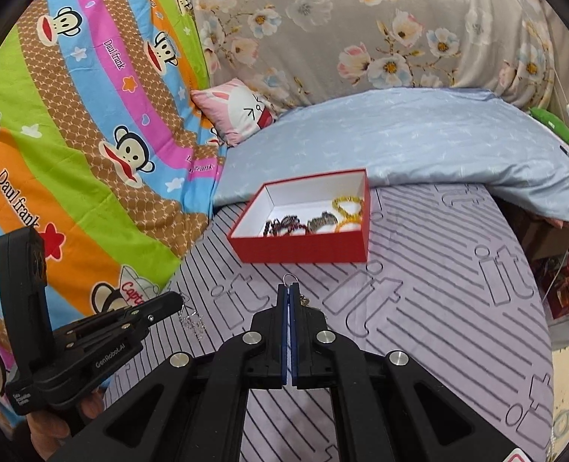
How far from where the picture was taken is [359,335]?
9.84 inches

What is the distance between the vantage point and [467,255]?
0.853ft

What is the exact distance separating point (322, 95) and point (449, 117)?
688 mm

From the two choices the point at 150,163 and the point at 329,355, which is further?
the point at 150,163

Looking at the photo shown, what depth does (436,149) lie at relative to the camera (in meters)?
0.449

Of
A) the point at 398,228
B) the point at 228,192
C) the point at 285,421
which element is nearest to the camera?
the point at 285,421

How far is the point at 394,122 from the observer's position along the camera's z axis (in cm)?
65.0

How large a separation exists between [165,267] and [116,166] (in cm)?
30.0

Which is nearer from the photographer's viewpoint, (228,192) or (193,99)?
(228,192)

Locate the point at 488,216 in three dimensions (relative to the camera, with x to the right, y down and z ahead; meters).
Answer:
(0.358, -0.027, 0.291)

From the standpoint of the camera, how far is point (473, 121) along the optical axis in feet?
1.725

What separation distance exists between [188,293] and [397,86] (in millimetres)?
1235

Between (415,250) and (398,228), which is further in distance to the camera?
(398,228)

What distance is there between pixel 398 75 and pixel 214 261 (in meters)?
1.151

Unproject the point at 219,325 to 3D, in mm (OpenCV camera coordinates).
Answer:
(-101, 147, 333)

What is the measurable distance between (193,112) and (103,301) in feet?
2.898

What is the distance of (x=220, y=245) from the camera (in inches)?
19.67

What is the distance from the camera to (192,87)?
875 mm

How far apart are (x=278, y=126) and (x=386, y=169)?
2.410 feet

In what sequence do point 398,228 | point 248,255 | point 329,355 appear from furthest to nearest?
point 248,255 > point 398,228 > point 329,355

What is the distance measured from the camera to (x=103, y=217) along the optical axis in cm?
39.7

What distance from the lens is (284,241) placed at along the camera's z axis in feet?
1.156

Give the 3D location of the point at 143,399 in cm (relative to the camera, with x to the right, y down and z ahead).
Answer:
(-4.2, 4.9, 4.5)
